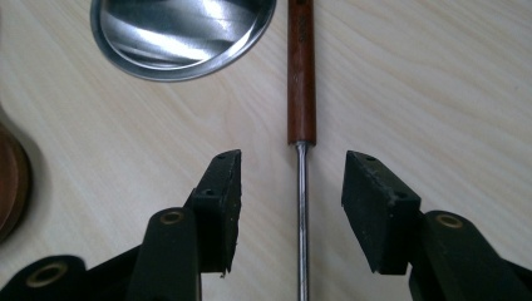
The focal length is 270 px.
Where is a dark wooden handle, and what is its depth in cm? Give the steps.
Location: (301, 74)
Edge pixels: (287, 72), (314, 72)
Apparent size = 314 − 287 = 27 px
Physical size ≈ 1.7 cm
Depth = focal length × physical size ÷ apparent size = 270 × 1.7 ÷ 27 = 17.0 cm
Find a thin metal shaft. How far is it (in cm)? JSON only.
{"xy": [301, 146], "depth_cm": 16.4}
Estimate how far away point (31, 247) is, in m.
0.171
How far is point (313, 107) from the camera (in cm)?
16.8
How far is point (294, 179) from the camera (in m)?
0.170
